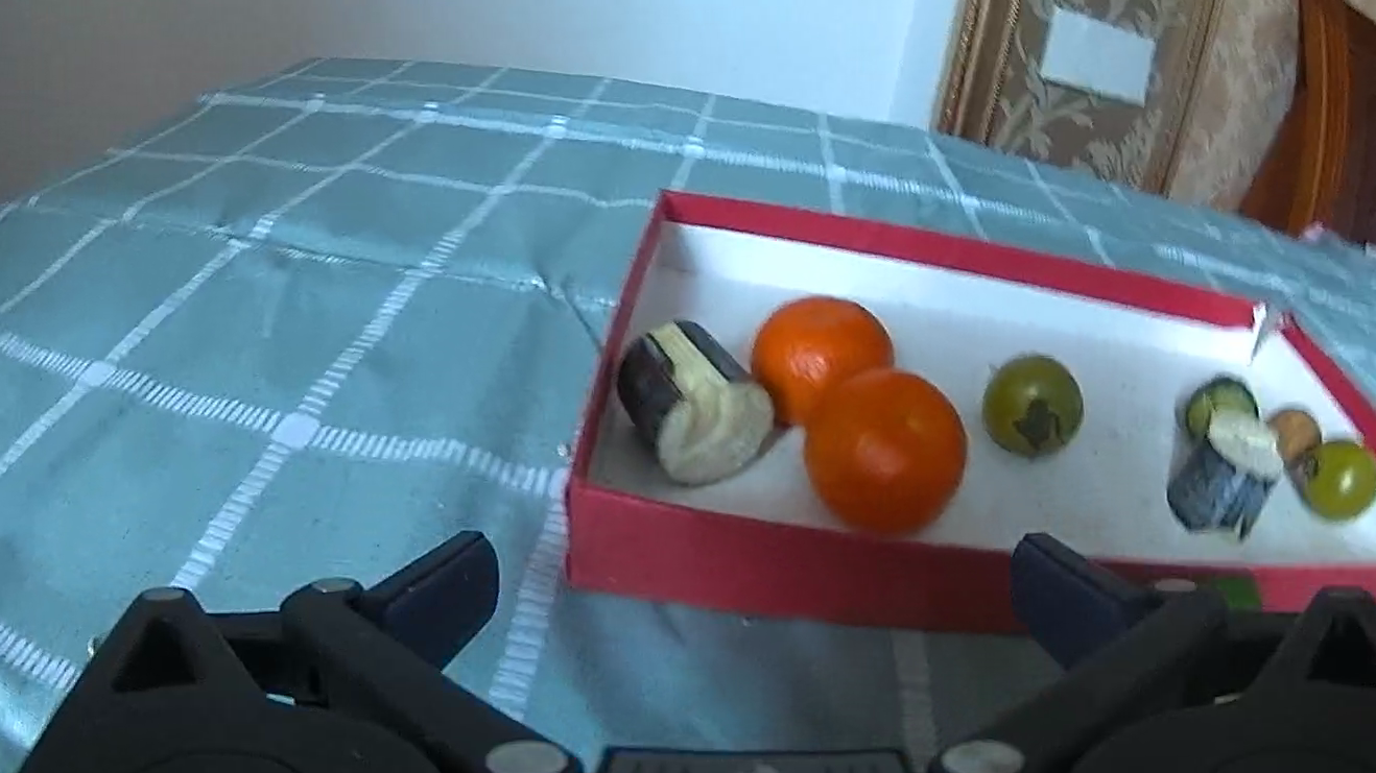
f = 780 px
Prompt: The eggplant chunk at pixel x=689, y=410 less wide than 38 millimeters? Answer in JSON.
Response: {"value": true}

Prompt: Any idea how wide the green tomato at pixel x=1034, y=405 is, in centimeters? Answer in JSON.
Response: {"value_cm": 3.3}

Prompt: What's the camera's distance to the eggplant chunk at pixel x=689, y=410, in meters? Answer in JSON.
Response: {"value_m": 0.199}

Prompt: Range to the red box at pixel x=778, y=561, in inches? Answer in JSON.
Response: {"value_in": 6.5}

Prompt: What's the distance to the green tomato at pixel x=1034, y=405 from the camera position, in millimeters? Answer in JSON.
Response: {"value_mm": 235}

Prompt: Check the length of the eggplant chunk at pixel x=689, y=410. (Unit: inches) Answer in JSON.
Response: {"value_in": 1.8}

